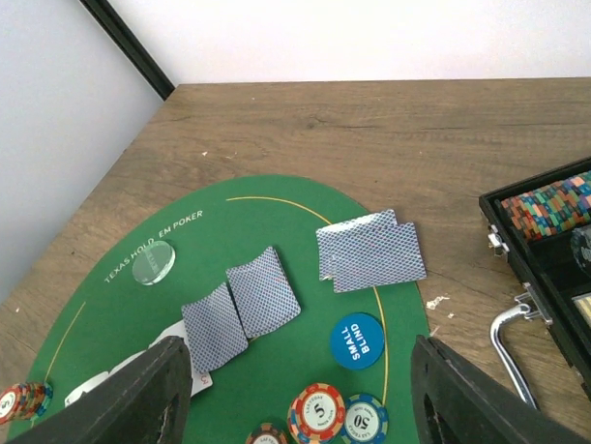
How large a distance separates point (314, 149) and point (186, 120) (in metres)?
0.299

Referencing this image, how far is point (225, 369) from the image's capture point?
0.369 m

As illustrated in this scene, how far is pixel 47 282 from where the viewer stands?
1.881ft

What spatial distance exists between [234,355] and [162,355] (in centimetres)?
31.1

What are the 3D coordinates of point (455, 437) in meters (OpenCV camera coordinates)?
(0.032, 0.044, 0.076)

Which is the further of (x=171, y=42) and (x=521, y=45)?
(x=171, y=42)

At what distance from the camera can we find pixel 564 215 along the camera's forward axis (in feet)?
0.935

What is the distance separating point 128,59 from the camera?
0.744m

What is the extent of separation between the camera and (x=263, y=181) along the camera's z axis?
19.73 inches

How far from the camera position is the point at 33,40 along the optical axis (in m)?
0.613

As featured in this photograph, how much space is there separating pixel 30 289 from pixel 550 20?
0.760 metres

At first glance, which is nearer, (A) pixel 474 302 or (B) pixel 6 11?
(A) pixel 474 302

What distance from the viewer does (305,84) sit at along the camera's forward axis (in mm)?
591

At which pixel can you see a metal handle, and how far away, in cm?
(500, 348), 27.9 cm

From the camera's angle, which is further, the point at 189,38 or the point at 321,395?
the point at 189,38

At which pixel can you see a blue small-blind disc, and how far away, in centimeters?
[357,340], 32.9 centimeters

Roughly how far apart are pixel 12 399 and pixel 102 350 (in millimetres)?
101

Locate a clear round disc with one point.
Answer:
(154, 261)

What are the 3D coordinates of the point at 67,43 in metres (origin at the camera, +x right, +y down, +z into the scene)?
(-0.399, -0.312, 0.652)

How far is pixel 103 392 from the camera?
0.063 m
